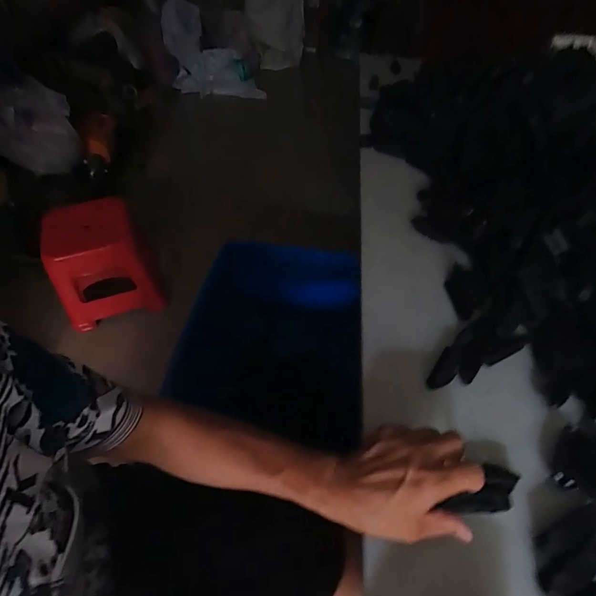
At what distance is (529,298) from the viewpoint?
0.488 metres

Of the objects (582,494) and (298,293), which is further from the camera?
(298,293)

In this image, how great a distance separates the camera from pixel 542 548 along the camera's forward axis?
1.077 ft

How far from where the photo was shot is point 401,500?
0.937 feet

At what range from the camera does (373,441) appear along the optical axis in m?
0.325

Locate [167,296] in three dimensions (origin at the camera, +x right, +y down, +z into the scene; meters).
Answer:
(-0.474, -0.004, 1.325)

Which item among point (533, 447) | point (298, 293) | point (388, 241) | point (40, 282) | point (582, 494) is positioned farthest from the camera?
point (40, 282)

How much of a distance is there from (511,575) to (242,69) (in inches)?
105.91

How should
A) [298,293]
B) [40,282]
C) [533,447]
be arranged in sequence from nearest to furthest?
[533,447], [298,293], [40,282]

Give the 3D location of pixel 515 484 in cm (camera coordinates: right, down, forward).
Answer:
(21.3, 18.3, 35.9)

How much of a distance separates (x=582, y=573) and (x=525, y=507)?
0.194 feet

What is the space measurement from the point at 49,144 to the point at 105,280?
0.683 meters

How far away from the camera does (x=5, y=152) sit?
131.7cm

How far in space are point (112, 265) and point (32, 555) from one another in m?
0.962

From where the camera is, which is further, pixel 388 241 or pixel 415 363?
pixel 388 241

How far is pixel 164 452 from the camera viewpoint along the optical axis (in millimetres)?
358

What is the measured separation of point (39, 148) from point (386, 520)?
1.630 m

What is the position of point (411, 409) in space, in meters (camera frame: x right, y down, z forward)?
(0.129, 0.127, 0.415)

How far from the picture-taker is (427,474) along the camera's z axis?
284 millimetres

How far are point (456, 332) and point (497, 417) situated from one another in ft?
0.360

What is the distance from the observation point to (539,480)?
0.366 meters

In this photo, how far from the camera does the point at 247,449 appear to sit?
1.149 feet

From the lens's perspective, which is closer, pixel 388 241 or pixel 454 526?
pixel 454 526
